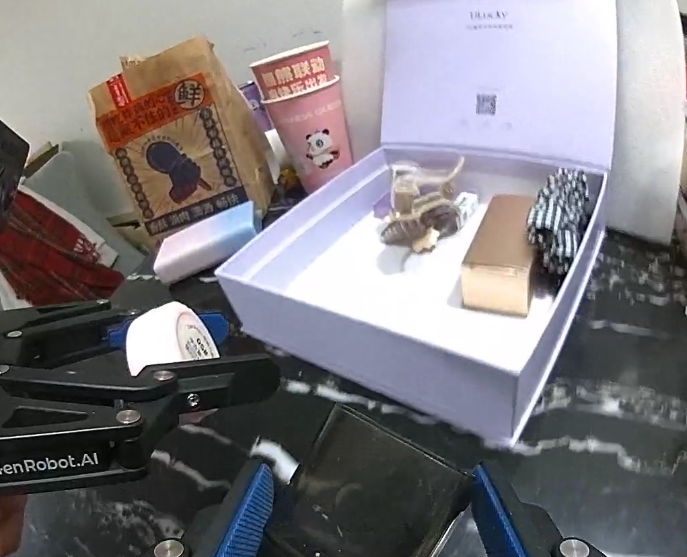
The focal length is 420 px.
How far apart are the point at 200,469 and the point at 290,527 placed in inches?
5.40

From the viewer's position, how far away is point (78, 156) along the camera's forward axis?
104.6 centimetres

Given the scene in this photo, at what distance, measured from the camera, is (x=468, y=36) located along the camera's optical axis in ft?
1.05

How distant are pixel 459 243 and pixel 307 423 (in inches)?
7.58

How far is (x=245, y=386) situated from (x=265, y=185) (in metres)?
0.40

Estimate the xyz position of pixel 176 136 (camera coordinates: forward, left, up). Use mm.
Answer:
(417, 184, 164)

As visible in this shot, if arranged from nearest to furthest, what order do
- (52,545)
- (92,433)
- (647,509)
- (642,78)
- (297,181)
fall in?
(92,433) → (647,509) → (52,545) → (642,78) → (297,181)

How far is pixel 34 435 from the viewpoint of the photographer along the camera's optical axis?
77mm

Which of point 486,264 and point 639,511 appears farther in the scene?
point 486,264

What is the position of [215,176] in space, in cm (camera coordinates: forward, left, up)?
(44.5, 14.3, 11.9)

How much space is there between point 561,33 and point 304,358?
33.2 cm

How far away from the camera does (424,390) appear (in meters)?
0.21

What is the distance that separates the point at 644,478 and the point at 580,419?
0.164 feet

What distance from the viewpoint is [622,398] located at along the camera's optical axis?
187 millimetres

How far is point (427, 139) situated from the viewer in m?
0.37

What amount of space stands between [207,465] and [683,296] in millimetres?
352

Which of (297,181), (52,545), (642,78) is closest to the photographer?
(52,545)

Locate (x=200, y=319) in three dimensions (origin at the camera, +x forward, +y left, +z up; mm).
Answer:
(191, 69, -18)

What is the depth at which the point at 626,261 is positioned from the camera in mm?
273

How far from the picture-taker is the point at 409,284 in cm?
30.9

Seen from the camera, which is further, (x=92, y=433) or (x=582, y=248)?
(x=582, y=248)

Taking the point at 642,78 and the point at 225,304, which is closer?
the point at 642,78

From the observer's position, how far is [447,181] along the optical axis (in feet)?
1.01
